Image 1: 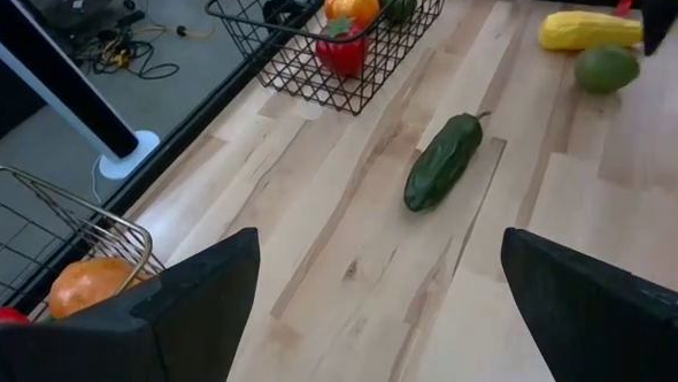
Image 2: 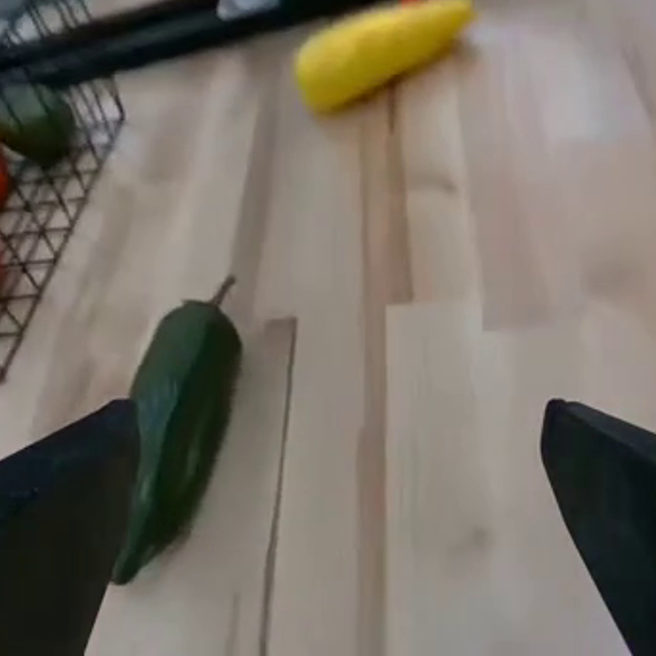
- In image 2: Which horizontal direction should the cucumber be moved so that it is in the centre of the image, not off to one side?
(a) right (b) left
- (a) right
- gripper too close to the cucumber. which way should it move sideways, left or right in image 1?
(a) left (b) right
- (a) left
